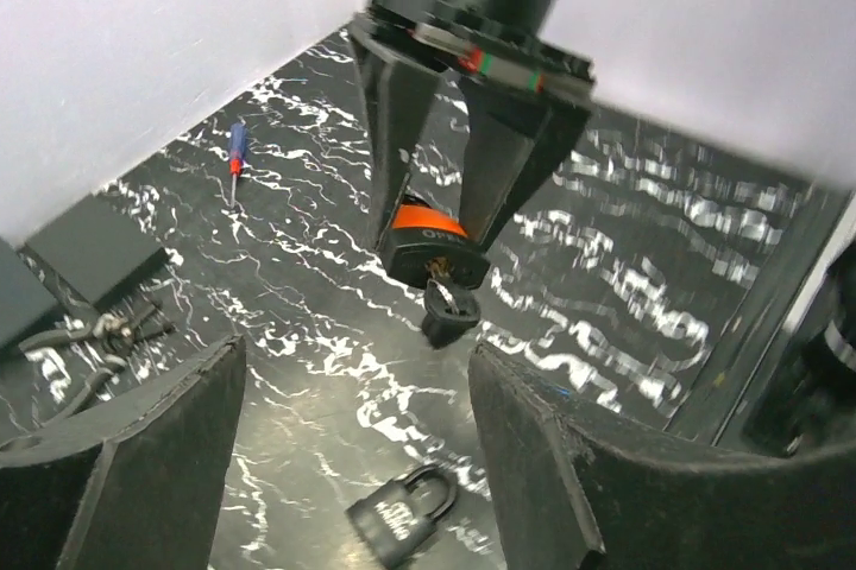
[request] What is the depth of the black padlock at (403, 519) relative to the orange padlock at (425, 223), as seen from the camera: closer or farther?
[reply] farther
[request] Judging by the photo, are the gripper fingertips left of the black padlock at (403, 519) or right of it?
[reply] left
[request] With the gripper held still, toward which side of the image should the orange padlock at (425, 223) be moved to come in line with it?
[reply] left
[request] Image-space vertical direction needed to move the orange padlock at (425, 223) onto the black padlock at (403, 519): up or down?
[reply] down
